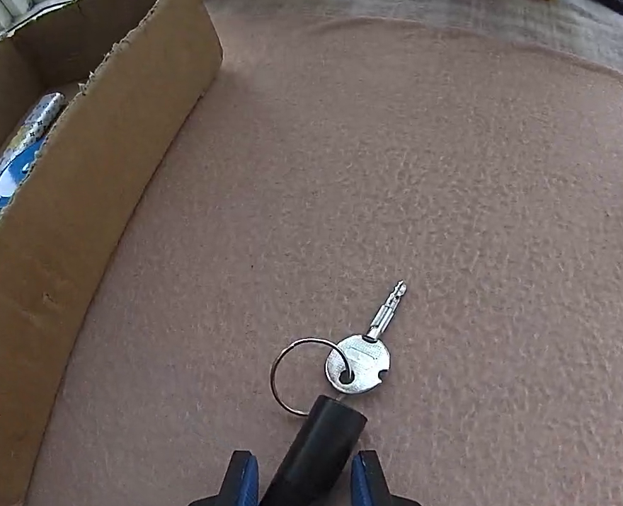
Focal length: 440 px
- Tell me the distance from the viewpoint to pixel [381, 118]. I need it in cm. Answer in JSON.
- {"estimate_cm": 19.1}
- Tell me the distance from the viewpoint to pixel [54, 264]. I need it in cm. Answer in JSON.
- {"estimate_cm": 13.7}
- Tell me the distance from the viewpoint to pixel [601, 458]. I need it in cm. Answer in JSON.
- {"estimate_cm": 10.6}
